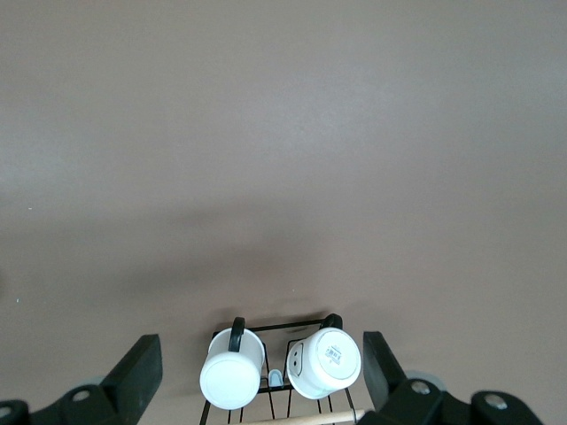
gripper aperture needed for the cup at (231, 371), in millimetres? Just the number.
84

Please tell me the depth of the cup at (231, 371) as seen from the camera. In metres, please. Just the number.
0.479

